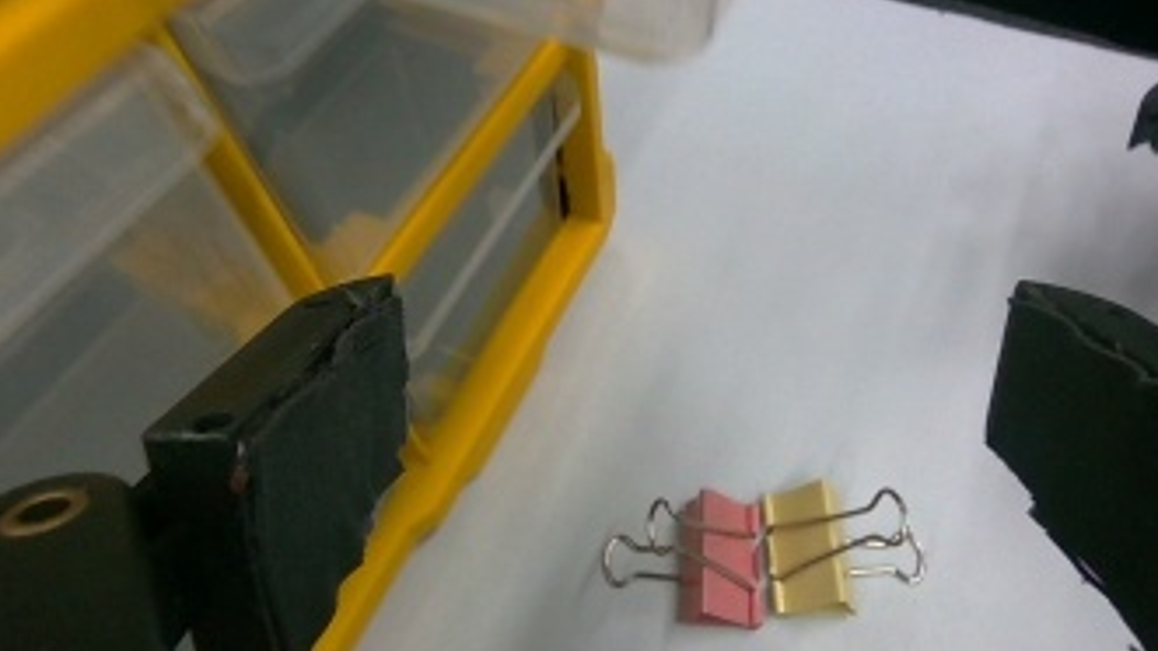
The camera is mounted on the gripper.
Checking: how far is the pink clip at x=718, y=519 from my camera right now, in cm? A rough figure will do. 26 cm
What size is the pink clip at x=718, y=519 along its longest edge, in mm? 41 mm
